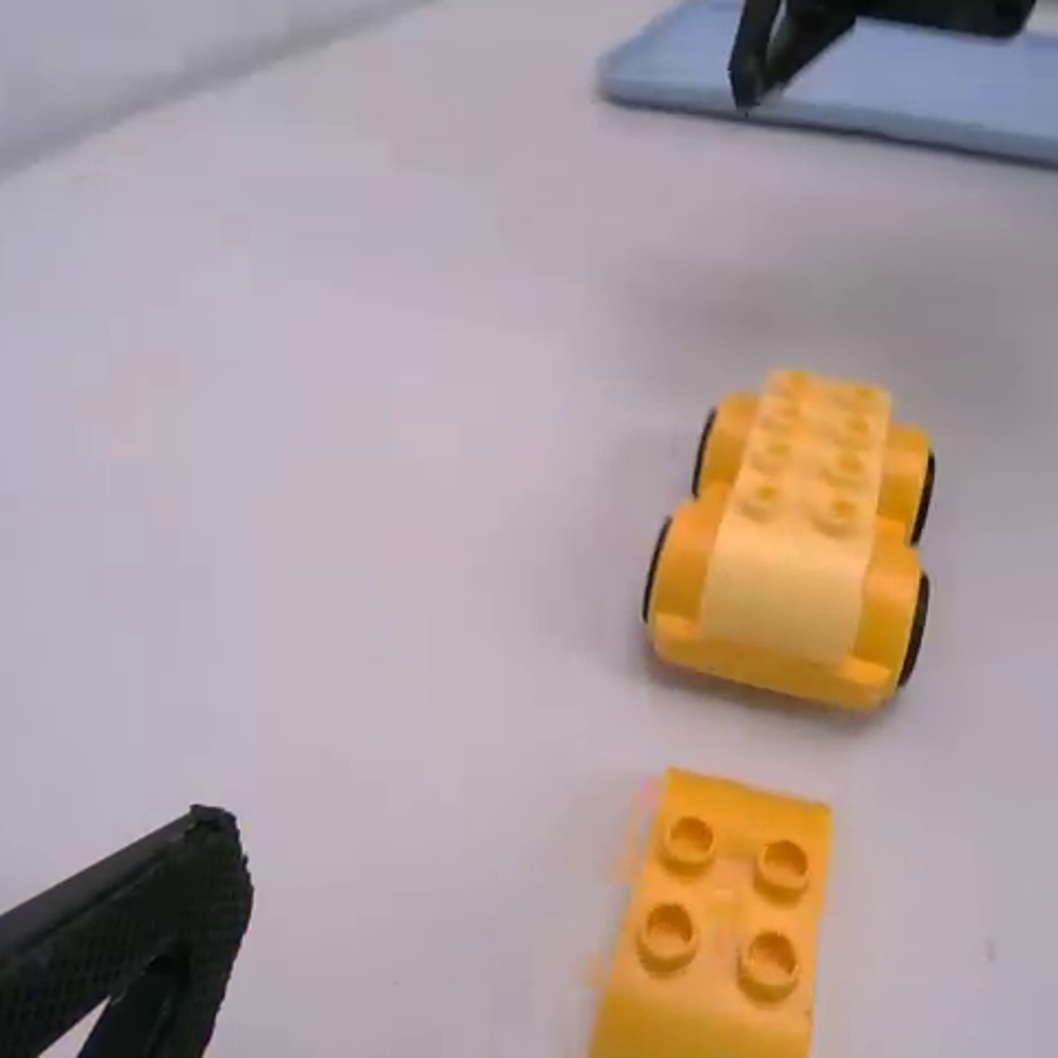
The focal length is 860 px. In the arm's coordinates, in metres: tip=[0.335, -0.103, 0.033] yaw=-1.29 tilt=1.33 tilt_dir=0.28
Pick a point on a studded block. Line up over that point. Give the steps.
Studded block: at (717, 929)
Where the gripper would land: (666, 1026)
Error right in the image ≈ 0.008 m
Error up in the image ≈ 0.014 m
Image right, in the arm's axes = (cos(yaw), sin(yaw)) = (cos(-1.29), sin(-1.29)) = (0.277, -0.961)
Image up, in the arm's axes = (-sin(yaw), cos(yaw)) = (0.961, 0.277)
Move = error right * image right + error up * image up = 0.008 * (0.277, -0.961) + 0.014 * (0.961, 0.277) = (0.016, -0.004) m
Goal = tip + move = (0.335, -0.103) + (0.016, -0.004) = (0.351, -0.107) m
Length of the move = sqrt(0.016^2 + (-0.004)^2) = 0.016 m
Lined up already (within 0.02 m)? 0.016 < 0.02, so yes
